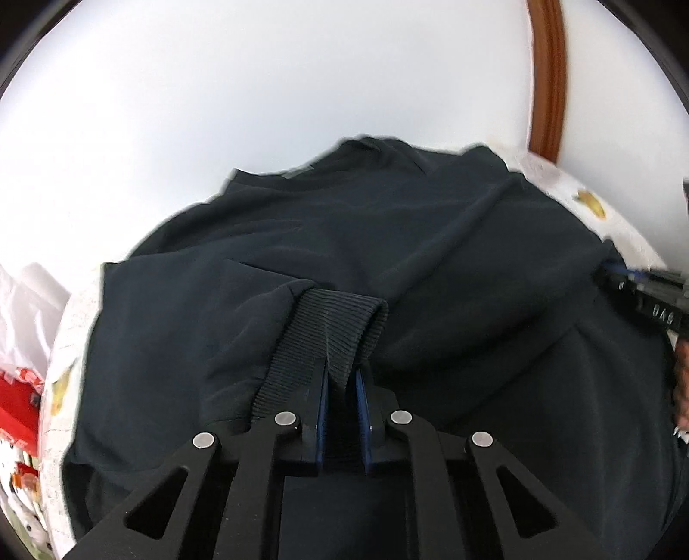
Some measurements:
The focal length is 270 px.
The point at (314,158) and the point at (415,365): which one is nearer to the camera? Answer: the point at (415,365)
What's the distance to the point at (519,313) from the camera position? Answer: 14.8 cm
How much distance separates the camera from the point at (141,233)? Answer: 29.7 cm
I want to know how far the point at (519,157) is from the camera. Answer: 37.5 cm
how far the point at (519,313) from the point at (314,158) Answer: 30.8 cm
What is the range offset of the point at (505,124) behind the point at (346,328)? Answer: 24.1 cm
